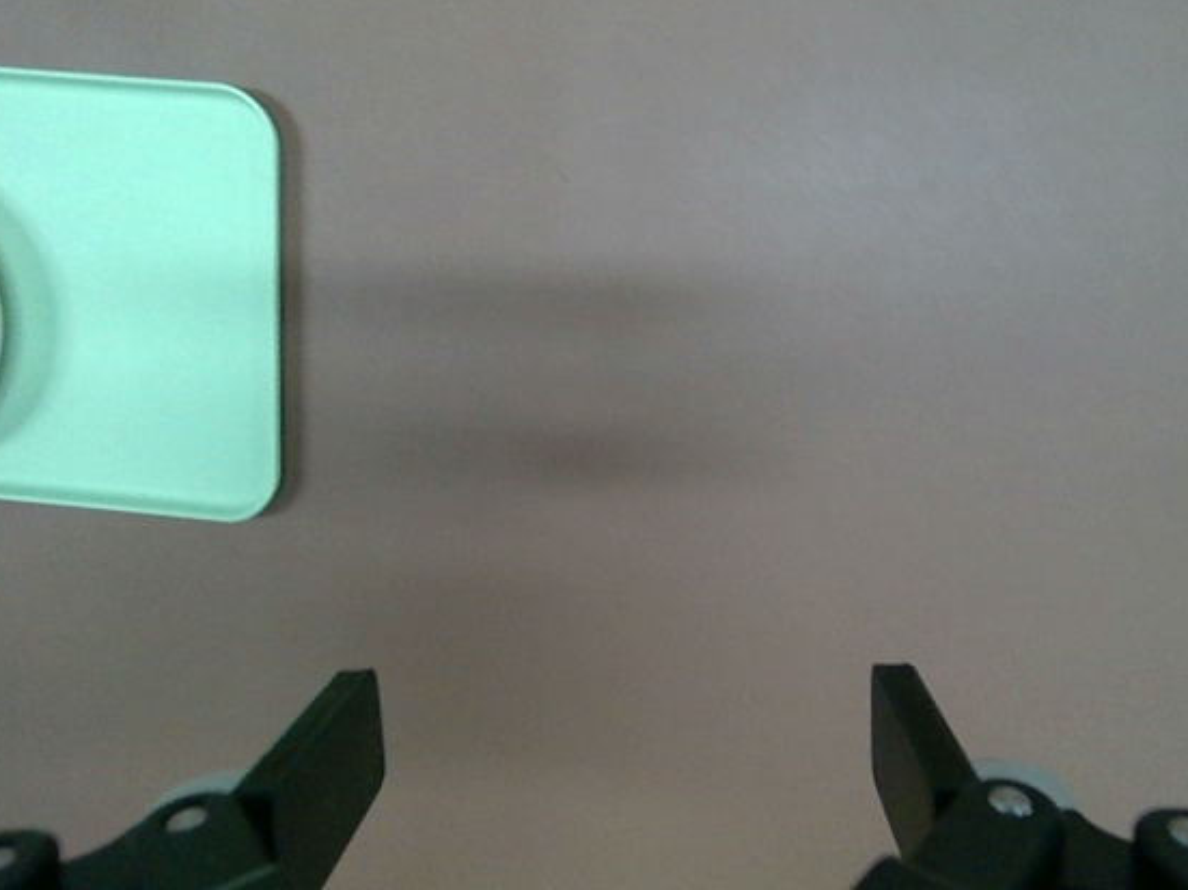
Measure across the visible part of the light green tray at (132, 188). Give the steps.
Physical size ≈ 26.8 cm
Edge pixels: (133, 80), (133, 509)
Apparent size = 509 - 80 = 429 px
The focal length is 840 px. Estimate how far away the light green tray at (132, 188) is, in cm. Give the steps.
Distance from the camera = focal length * physical size / apparent size = 840 * 26.8 / 429 = 52.5 cm
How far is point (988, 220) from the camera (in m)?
0.469
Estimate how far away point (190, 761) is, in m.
0.572
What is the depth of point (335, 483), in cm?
52.8
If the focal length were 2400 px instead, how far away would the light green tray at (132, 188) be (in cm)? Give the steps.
Distance from the camera = focal length * physical size / apparent size = 2400 * 26.8 / 429 = 149.9 cm
